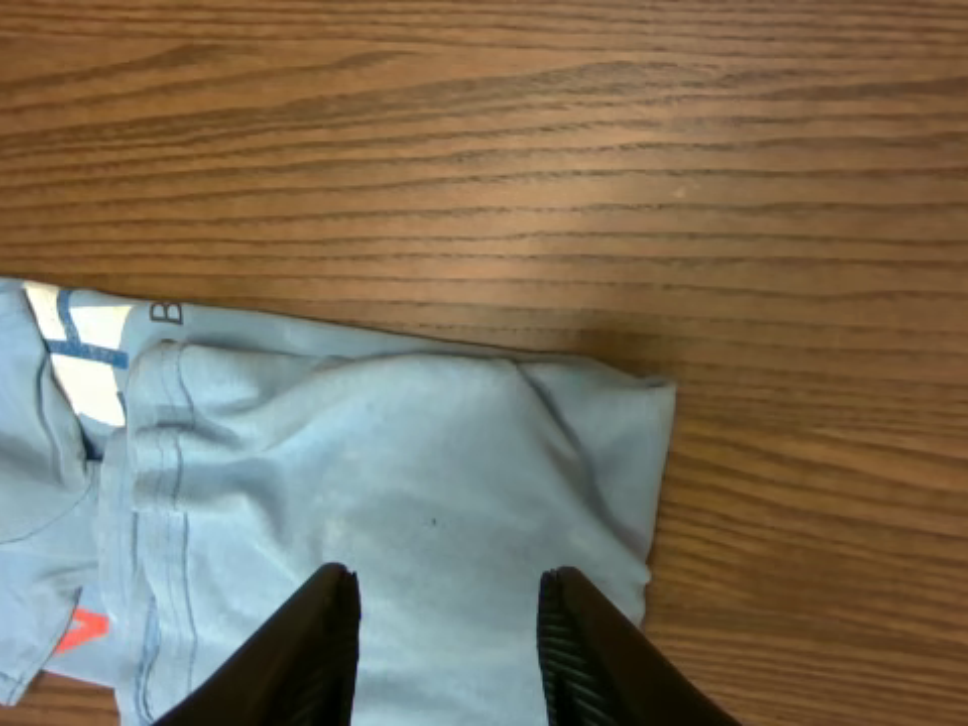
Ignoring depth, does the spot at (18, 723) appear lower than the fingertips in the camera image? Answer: Yes.
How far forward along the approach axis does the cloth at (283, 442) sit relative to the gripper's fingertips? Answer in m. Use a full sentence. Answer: Along the gripper's pointing direction, the cloth at (283, 442) lies ahead of the fingertips by 0.151 meters.
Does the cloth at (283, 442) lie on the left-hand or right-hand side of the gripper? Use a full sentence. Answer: Aligning the TCP with the cloth at (283, 442) requires a shift to the left.
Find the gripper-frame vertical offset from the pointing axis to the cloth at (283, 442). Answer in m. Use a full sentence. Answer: The TCP, moving up or down in gripper coordinates to center on the cloth at (283, 442), needs to go 0.067 meters down.
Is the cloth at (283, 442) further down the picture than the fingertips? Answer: No.
